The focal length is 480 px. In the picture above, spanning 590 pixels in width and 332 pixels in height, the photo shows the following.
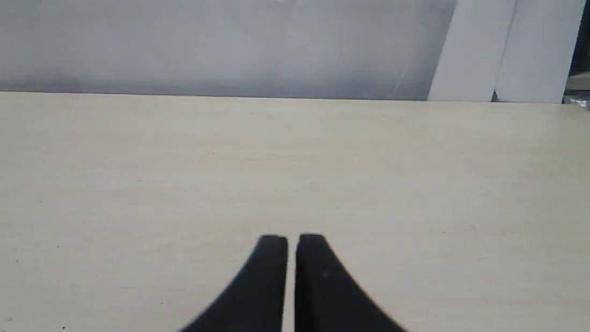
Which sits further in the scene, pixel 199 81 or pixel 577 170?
pixel 199 81

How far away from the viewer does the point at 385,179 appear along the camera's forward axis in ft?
1.71

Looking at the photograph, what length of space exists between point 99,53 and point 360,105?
1.236 feet

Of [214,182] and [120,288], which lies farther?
[214,182]

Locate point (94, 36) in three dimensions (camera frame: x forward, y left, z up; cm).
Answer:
(65.6, 27.5, 17.8)

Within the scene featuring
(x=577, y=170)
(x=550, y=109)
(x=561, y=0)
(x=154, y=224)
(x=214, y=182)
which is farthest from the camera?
(x=550, y=109)

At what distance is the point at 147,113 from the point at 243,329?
58.7 cm

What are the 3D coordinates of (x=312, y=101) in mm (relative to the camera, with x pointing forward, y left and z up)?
(697, -26, 94)

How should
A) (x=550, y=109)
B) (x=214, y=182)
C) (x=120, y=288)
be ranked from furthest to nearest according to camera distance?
(x=550, y=109) → (x=214, y=182) → (x=120, y=288)

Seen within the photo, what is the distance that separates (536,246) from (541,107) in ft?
1.23

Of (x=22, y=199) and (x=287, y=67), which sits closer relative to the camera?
(x=22, y=199)

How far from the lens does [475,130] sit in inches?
25.45

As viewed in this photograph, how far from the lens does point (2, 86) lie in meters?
0.68

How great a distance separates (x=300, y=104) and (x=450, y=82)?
0.743 ft

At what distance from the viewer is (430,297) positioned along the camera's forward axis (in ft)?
1.23

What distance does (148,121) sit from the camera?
601 millimetres

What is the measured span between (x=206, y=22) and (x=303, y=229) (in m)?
0.36

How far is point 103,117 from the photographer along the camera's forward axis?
60.2 centimetres

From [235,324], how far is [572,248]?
44.9cm

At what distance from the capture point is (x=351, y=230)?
438mm

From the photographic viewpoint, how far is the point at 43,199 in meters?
0.45

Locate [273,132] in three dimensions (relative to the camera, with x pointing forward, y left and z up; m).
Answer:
(0.602, 0.027, 0.043)

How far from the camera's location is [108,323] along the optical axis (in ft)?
1.08
